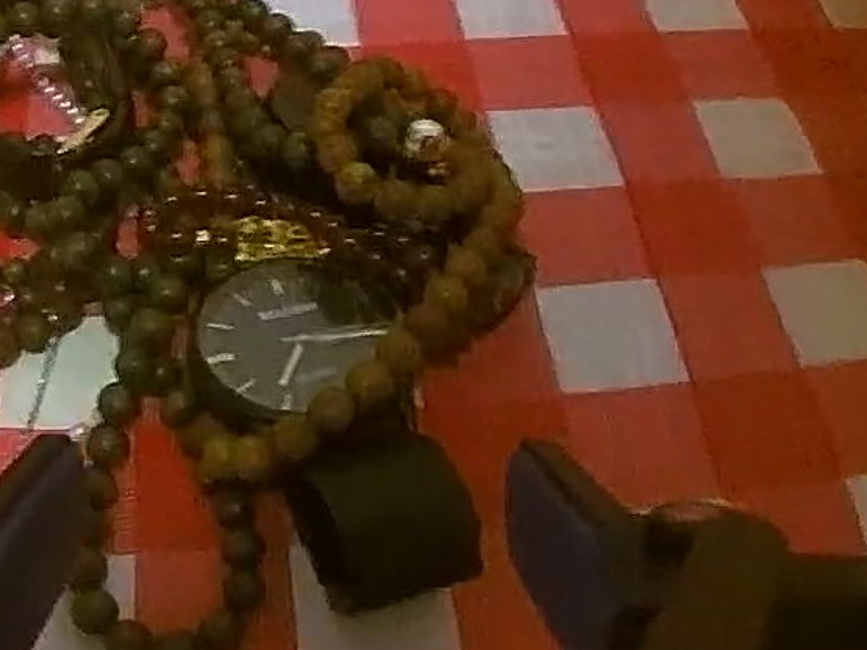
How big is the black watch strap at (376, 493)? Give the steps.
Real size ≈ 2.8 cm
Edges: (356, 435), (412, 596)
Size in pixels = √((412 - 356)² + (596 - 435)²) = 170 px
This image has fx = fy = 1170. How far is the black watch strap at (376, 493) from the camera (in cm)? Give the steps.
Depth = focal length × real size / size in pixels = 1170 × 2.8 / 170 = 19.3 cm
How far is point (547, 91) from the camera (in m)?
0.283
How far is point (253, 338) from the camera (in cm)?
20.8
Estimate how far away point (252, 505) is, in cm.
19.9
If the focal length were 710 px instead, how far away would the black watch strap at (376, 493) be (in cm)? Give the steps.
Depth = focal length × real size / size in pixels = 710 × 2.8 / 170 = 11.7 cm
